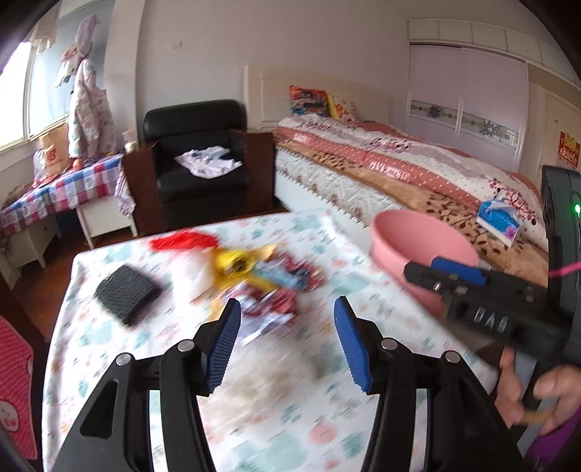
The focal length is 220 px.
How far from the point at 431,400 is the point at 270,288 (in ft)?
0.753

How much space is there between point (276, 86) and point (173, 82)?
2.877 ft

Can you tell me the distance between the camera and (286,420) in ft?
0.493

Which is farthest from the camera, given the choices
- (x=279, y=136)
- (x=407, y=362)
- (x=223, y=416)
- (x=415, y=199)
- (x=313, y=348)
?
(x=279, y=136)

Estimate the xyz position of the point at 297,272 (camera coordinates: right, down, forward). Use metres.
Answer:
(0.011, 0.032, 0.281)

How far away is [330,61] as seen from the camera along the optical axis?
167.1cm

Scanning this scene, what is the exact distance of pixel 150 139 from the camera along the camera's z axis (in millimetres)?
1292

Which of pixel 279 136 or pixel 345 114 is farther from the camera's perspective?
pixel 345 114

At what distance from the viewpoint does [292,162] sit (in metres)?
1.207

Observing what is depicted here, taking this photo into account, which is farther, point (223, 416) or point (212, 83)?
point (212, 83)

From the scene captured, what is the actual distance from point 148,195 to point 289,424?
4.287 feet

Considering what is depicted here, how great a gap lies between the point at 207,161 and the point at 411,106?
2.900m

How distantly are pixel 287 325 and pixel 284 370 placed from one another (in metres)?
0.052

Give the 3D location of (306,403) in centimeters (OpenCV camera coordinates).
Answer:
(1.6, 14.1, 16.5)

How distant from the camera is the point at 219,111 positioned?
4.818 ft

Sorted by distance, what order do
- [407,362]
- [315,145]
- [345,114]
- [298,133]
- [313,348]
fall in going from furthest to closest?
[345,114] > [298,133] > [315,145] > [313,348] > [407,362]

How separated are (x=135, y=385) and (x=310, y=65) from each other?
241.7 centimetres

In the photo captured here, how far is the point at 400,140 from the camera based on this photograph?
850 millimetres

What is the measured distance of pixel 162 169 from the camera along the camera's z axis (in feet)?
3.809

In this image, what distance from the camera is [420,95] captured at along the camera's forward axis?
84.76 inches

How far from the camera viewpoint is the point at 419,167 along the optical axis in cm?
62.7

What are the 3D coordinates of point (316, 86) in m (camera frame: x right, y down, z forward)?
(0.251, -1.499, 1.690)

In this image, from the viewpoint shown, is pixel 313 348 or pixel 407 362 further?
pixel 313 348
